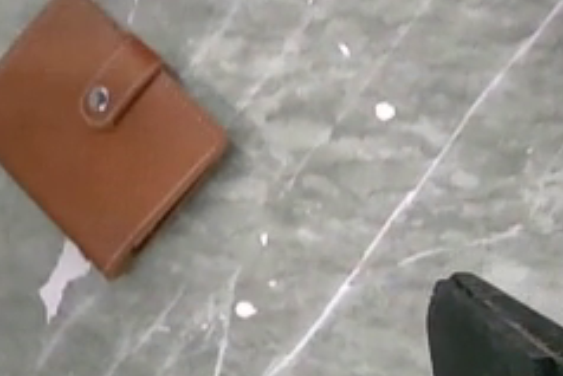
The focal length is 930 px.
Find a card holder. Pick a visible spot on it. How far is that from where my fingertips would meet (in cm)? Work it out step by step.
Where the fingertips would meet: at (197, 280), depth: about 14.9 cm
Card holder: at (81, 112), depth: about 38.5 cm
Forward = object depth - fingertip depth = 38.5 - 14.9 = 23.6 cm
Right of the fingertips: about -5.3 cm
Down from the fingertips: about -4.3 cm
Straight-line distance = sqrt(forward^2 + right^2 + down^2) = sqrt(23.6^2 + (-5.3)^2 + (-4.3)^2) = 24.6 cm
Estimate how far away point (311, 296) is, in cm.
36.1
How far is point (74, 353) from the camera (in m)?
0.39
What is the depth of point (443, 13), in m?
0.35
